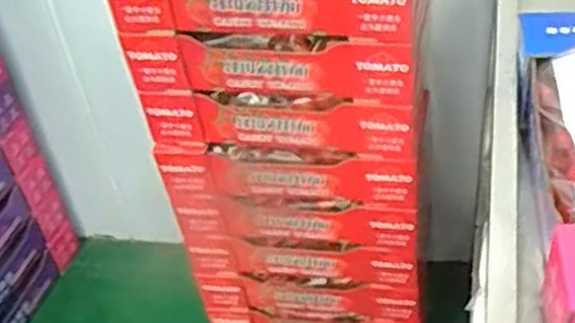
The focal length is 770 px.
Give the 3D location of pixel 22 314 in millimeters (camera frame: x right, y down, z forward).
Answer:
(-564, 328, 1766)

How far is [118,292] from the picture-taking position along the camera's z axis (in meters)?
1.84

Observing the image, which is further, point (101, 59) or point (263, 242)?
point (101, 59)

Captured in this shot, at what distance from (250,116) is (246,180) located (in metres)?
0.15

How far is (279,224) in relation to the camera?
1.32 meters

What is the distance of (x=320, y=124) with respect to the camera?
1.13m

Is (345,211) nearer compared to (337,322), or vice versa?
(345,211)

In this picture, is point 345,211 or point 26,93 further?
point 26,93

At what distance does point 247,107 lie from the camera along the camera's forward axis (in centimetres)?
114.4

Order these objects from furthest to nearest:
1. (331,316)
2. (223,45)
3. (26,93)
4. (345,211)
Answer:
(26,93), (331,316), (345,211), (223,45)

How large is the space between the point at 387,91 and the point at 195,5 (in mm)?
280

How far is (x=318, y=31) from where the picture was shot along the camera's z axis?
39.97 inches

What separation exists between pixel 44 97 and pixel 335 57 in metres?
0.82

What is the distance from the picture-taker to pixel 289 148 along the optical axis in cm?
119.7

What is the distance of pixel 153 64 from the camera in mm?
1110

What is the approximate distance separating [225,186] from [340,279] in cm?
28.0

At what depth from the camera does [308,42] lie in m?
1.04

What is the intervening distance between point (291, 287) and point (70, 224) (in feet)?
2.29

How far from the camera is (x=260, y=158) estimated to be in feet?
4.00

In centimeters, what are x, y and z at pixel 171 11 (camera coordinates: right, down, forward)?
(-15.0, -19.8, 104.0)

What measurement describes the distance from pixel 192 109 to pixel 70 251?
0.87 metres

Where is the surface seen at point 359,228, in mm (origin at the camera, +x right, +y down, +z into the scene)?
(119, 109, 1265)

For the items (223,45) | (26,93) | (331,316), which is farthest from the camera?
(26,93)
